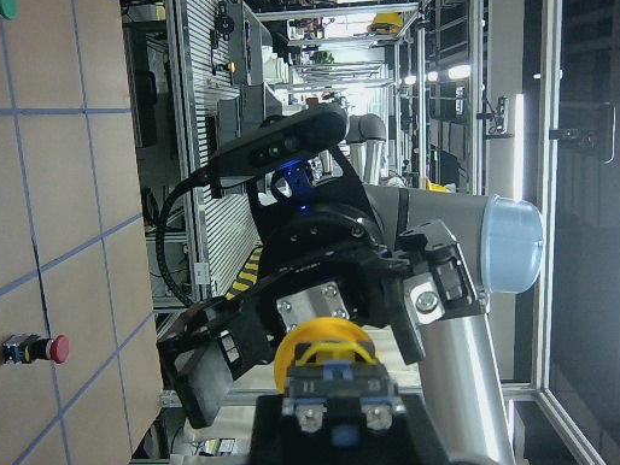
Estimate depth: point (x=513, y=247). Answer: 42 cm
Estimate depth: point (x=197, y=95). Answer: 191 cm
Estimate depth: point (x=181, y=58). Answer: 182 cm
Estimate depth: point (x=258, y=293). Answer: 27 cm
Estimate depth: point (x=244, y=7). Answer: 247 cm
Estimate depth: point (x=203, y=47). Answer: 200 cm
